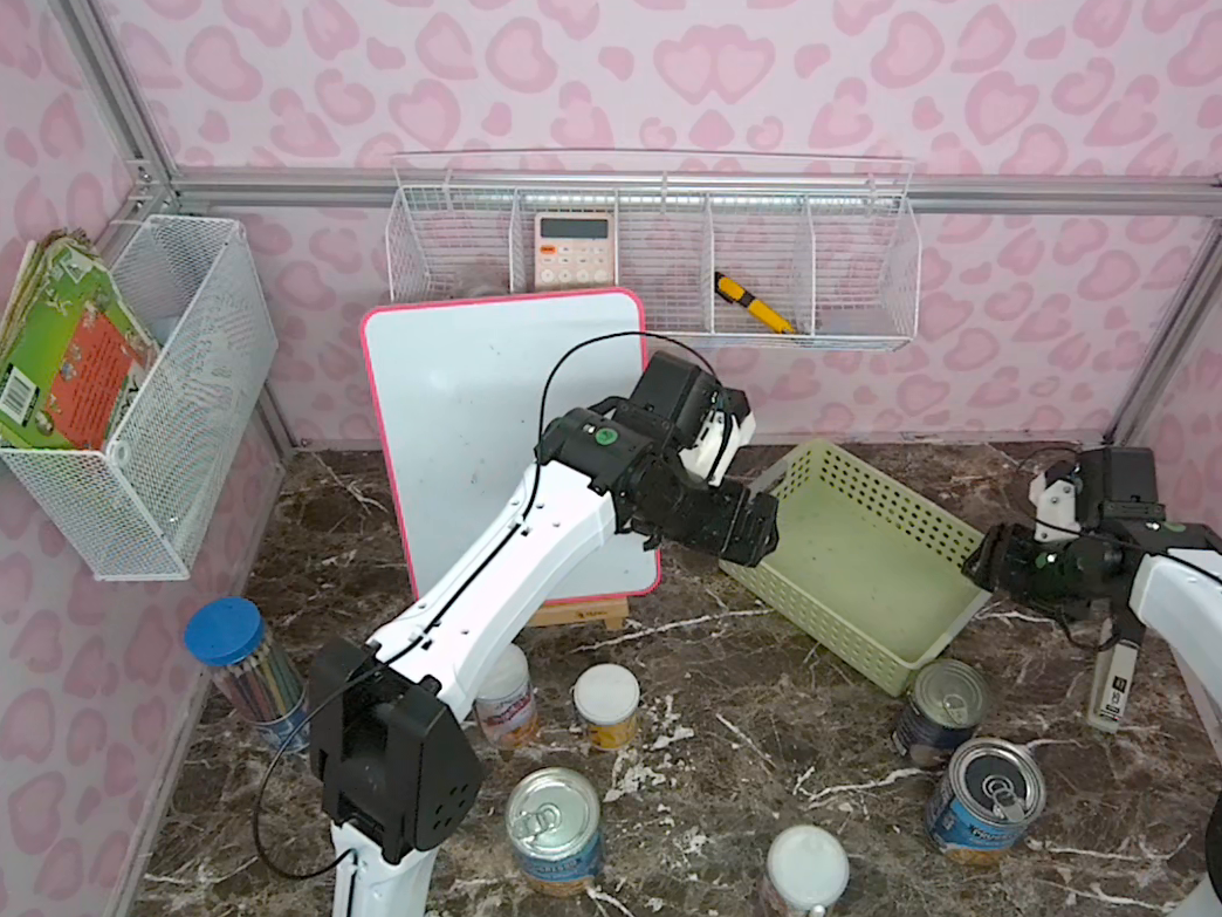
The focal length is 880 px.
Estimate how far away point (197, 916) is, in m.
0.838
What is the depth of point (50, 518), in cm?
75.5
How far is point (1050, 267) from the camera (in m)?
1.067
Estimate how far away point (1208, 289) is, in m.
1.049
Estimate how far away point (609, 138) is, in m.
0.952
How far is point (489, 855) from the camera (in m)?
0.876
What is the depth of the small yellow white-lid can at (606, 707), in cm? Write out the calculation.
Actual span ~ 9.1 cm
Edge pixels: (606, 664), (606, 750)
Apparent span = 750 - 664 = 86 px
Depth = focal length * actual span / apparent span = 880 * 9.1 / 86 = 93.1 cm
